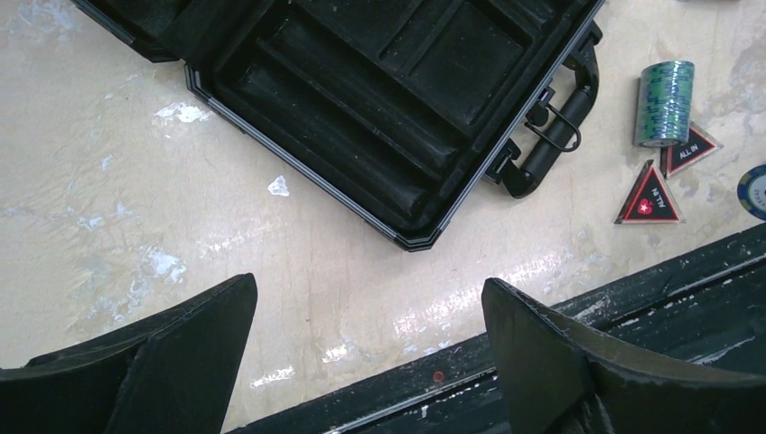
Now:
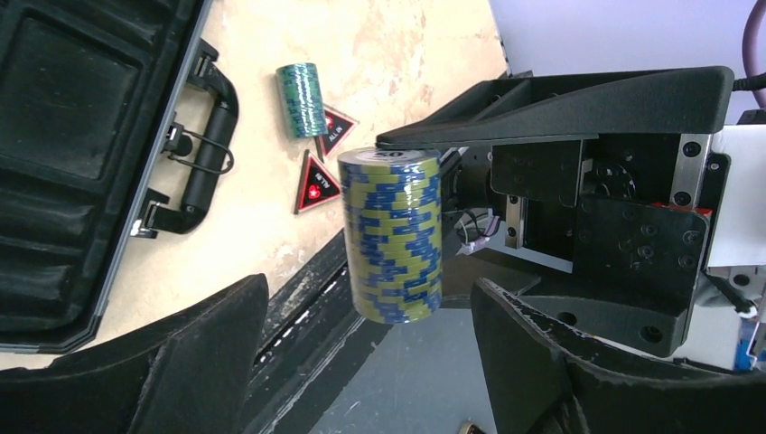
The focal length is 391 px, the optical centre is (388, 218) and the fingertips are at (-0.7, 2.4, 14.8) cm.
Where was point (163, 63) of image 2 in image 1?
[553, 37]
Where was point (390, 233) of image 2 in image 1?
out of view
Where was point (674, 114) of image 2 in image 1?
out of view
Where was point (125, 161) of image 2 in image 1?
[498, 112]
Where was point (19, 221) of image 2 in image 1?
[409, 143]
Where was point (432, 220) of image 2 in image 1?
out of view
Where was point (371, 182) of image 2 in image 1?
out of view
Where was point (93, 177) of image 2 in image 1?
[467, 123]
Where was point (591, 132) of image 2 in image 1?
out of view
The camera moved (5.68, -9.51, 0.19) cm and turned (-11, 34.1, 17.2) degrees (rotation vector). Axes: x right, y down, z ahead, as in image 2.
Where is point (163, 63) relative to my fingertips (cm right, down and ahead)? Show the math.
In image 1: (553, 37)
Lens distortion: small
Without the rotation = (553, 37) rotated by (11, -34.1, -17.2) degrees = (239, -68)
Parallax in y = -68 - 63 = -131 px
Pixels from centre = -68 - 218 = -286 px
Depth = (focal length * move down - pixels from centre * move ahead) / parallax = (391 * (-9.51) - (-286) * 0.19) / (-131) = (-3718.41 - (-54.34)) / (-131) = -3664.07 / (-131) = 28.0 cm
Right of the camera ~ -16.3 cm
Down from the camera ~ -11.2 cm
Offset = (right, down, depth) - fingertips = (-16.3, -11.2, 28.0) - (-0.7, 2.4, 14.8) = (-15.6, -13.6, 13.2) cm
Between the fingers? no
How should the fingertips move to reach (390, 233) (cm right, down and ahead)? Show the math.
In image 1: out of view, so can't triangulate
Depth by eye ~ 14.2 cm
Right of the camera = (x - centre x) * depth / focal length = (390 - 388) * 14.2 / 391 = 0.1 cm
Down from the camera = (y - centre y) * depth / focal length = (233 - 218) * 14.2 / 391 = 0.5 cm
Offset = (right, down, depth) - fingertips = (0.1, 0.5, 14.2) - (-0.7, 2.4, 14.8) = (0.8, -1.9, -0.6) cm
Between the fingers? maybe
